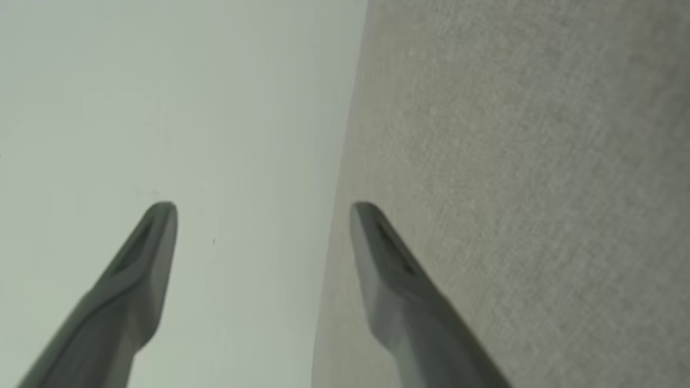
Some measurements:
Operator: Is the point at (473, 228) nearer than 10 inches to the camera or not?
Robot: Yes
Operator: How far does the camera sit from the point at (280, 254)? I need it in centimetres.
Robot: Close to 77.2 centimetres.
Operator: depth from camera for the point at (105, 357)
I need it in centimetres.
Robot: About 6.6 centimetres from the camera.
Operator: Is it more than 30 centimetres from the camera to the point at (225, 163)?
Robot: Yes
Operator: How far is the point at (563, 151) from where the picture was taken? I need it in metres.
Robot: I'd say 0.156 metres.
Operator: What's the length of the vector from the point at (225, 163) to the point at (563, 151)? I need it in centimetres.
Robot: Straight line: 55.0 centimetres.
